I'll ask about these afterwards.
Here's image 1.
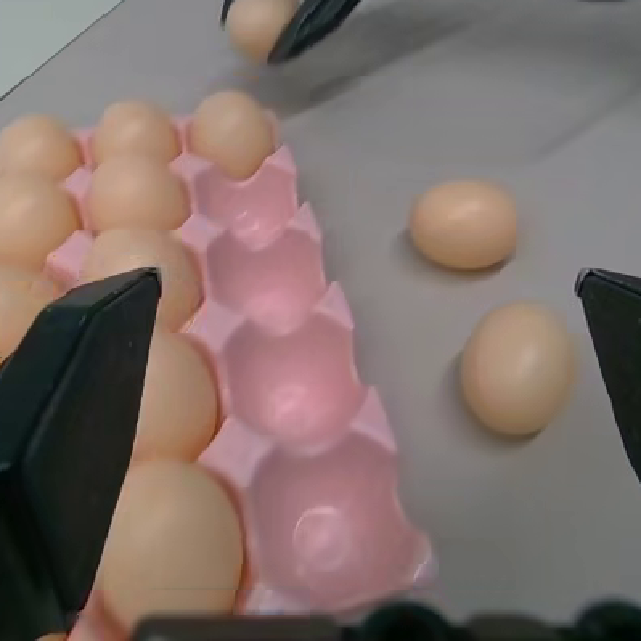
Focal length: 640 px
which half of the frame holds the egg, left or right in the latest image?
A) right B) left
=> A) right
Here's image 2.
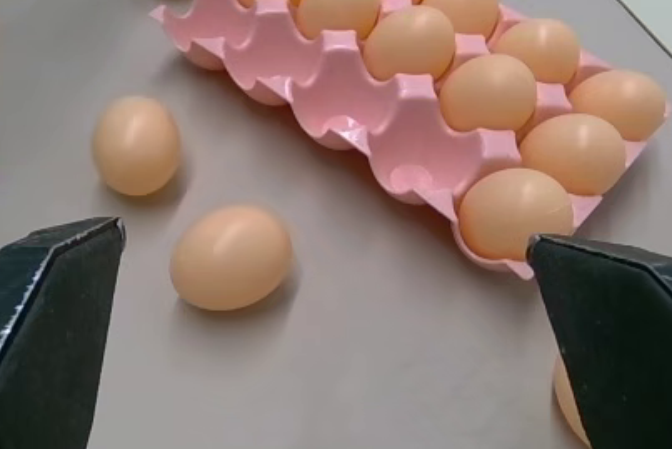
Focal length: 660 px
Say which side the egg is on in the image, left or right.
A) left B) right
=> A) left
